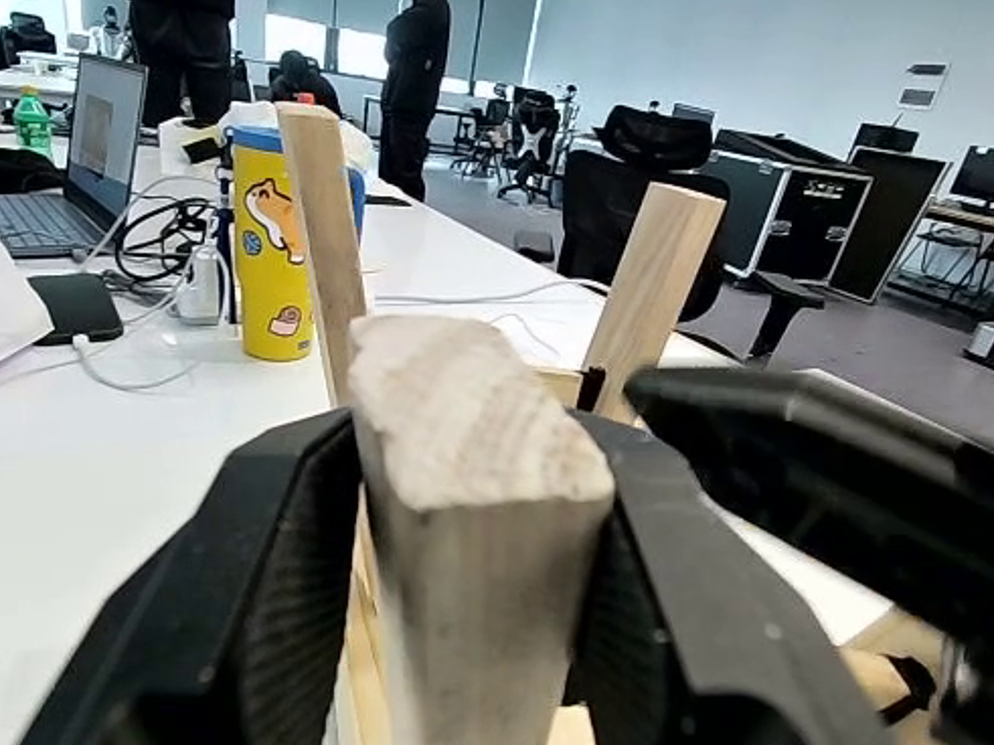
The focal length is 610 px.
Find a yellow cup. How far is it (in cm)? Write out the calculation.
Position in the image: (270, 250)
Endpoints: (261, 128), (279, 360)
Span in pixels = √((279 - 261)² + (360 - 128)²) = 233 px
Actual span ≈ 21.2 cm
Depth = focal length · actual span / span in pixels = 610 · 21.2 / 233 = 55.5 cm
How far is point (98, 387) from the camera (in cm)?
51.7
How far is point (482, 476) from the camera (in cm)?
6.8
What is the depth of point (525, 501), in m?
0.065
